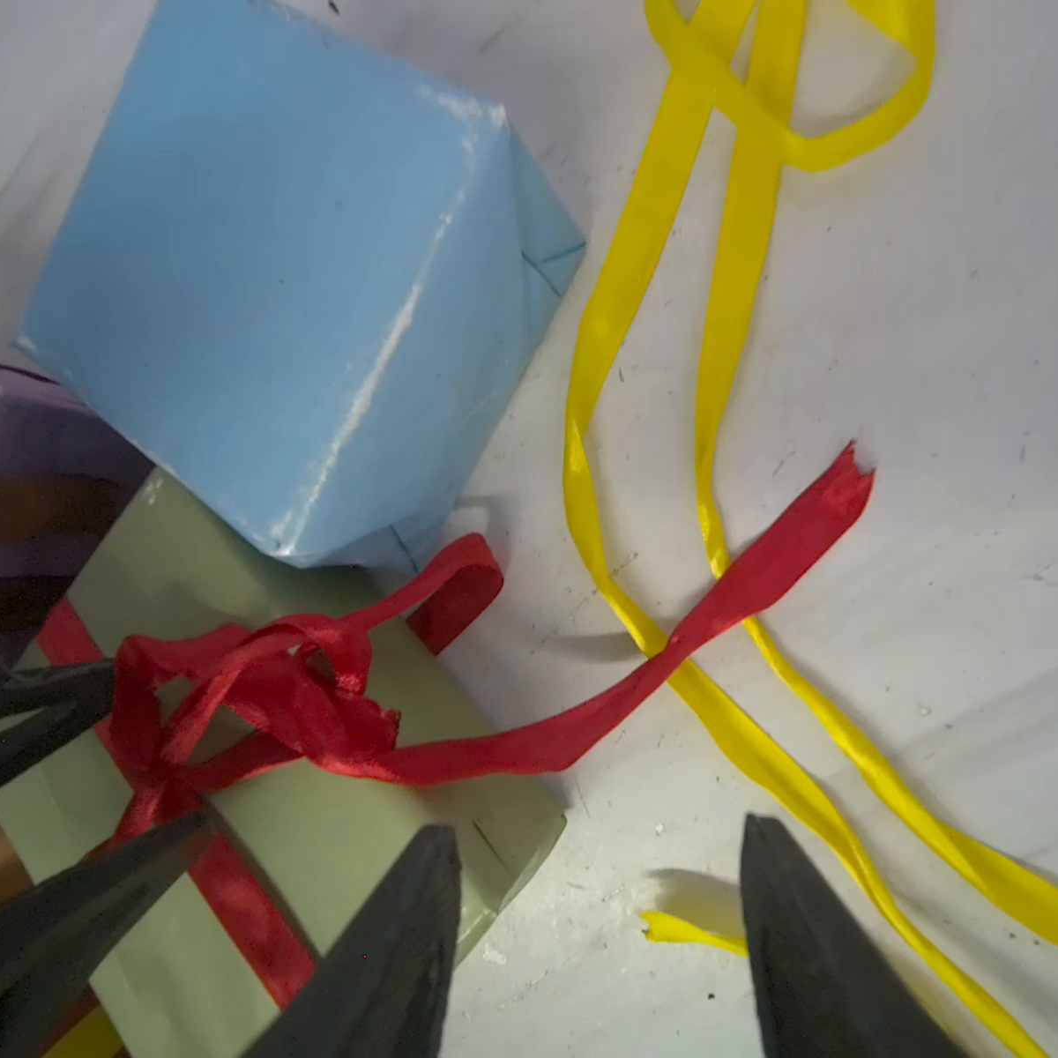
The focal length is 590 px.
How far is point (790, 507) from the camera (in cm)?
20.8
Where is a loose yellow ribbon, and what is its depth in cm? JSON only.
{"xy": [724, 332], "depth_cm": 21.0}
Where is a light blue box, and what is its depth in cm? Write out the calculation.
Location: (305, 273)
Opposite edges: (198, 496), (402, 60)
Size in pixels = sqrt((402 - 198)^2 + (496 - 60)^2) = 481 px
Physical size: about 12.8 cm
Distance from the camera = focal length * physical size / size in pixels = 590 * 12.8 / 481 = 15.7 cm
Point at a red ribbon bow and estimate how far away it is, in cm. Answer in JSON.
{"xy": [325, 695], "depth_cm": 16.4}
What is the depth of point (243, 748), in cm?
18.0
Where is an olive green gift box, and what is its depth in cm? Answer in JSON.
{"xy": [325, 824], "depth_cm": 17.3}
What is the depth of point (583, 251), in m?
0.226
